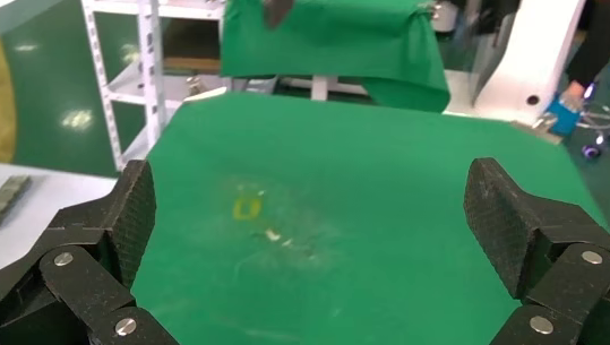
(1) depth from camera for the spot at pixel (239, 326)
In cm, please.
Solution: I'd estimate 48 centimeters.
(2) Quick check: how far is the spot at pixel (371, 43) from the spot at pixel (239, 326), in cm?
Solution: Best guess: 125 centimeters.
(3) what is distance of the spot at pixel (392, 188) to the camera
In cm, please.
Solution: Looks like 68 centimeters.
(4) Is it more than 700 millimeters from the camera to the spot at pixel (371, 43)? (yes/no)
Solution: Yes
